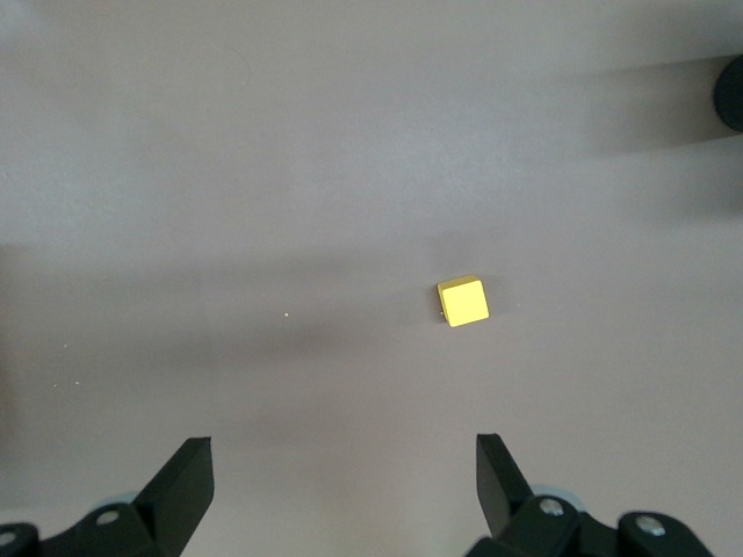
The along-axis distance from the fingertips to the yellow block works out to 0.39 metres.
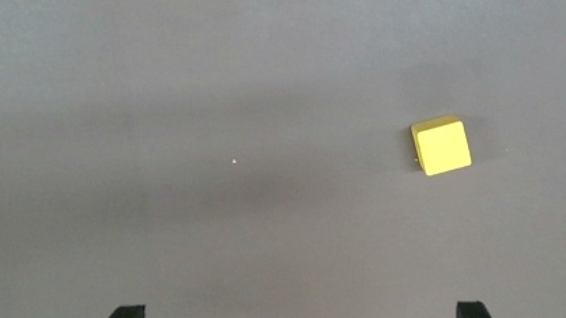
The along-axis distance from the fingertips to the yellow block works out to 0.39 metres.
